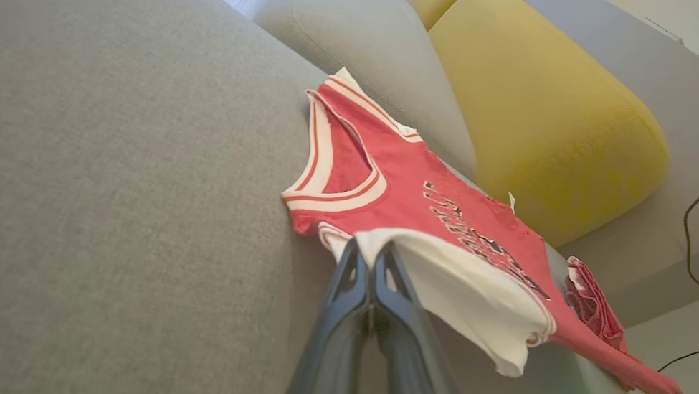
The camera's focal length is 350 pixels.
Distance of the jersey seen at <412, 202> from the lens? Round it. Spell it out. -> thirty-two centimetres
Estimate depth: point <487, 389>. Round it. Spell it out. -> twenty-eight centimetres
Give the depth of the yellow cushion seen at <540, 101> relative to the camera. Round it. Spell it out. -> eighty-four centimetres
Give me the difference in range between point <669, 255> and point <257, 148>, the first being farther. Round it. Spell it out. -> forty-five centimetres
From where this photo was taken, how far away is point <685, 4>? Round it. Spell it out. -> one hundred twenty-seven centimetres
